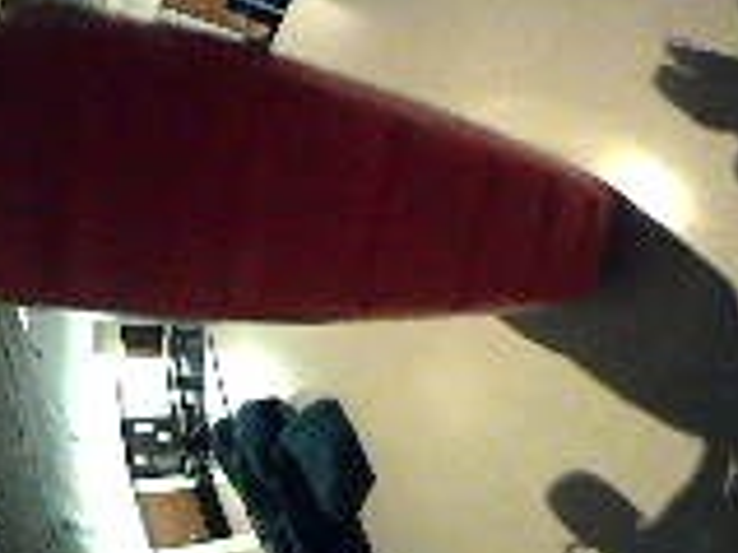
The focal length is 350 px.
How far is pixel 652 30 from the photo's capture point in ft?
0.23

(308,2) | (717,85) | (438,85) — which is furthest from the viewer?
(308,2)

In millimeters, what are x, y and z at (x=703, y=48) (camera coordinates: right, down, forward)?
(93, -70, 57)

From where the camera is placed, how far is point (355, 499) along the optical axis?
22.5cm

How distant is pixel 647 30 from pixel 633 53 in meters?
0.01

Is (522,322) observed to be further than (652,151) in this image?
Yes

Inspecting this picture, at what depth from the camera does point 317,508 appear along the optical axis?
23.3cm

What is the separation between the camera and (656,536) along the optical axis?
73mm

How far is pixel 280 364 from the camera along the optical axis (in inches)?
13.63

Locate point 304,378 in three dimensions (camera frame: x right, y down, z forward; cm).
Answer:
(-5.6, 8.1, 29.7)

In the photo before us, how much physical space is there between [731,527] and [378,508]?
199mm

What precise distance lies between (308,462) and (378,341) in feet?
0.34

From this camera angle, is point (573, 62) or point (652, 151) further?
point (573, 62)

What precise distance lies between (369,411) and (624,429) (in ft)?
0.49

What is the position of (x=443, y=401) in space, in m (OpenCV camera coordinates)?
(0.030, 0.057, 0.156)

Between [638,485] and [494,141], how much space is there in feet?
0.37

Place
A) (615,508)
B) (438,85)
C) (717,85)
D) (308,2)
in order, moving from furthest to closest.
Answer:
(308,2) > (438,85) > (615,508) > (717,85)

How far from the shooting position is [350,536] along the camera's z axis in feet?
0.78

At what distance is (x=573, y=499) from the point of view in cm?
10.0

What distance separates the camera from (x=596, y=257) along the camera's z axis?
0.286ft

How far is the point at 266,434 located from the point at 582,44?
352 mm

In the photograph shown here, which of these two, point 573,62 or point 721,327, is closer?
point 721,327

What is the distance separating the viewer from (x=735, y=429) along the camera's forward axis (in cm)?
5.5
